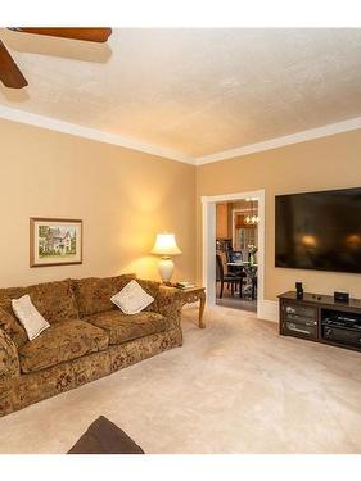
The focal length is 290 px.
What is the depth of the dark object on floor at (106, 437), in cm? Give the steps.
Edge pixels: (67, 451), (144, 451)
Physical size ≈ 27.2 cm
Size in pixels = 144 - 67 = 77 px
Depth = focal length * physical size / size in pixels = 290 * 27.2 / 77 = 102.4 cm
